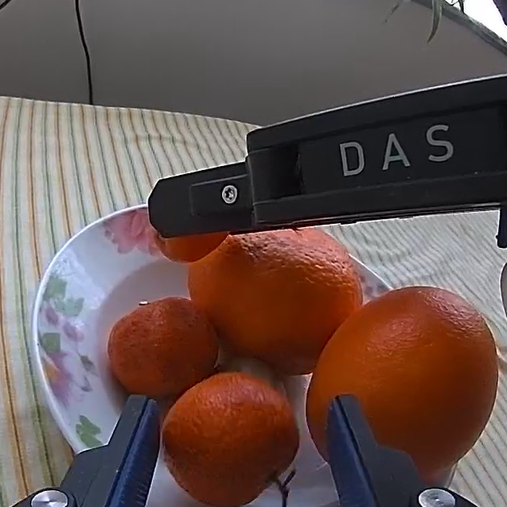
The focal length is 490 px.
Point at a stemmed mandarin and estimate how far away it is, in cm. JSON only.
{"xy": [229, 450], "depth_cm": 12.4}
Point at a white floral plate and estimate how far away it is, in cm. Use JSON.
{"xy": [72, 326], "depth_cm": 16.7}
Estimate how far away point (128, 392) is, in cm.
16.9
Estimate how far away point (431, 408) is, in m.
0.133
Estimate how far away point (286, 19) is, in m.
0.489
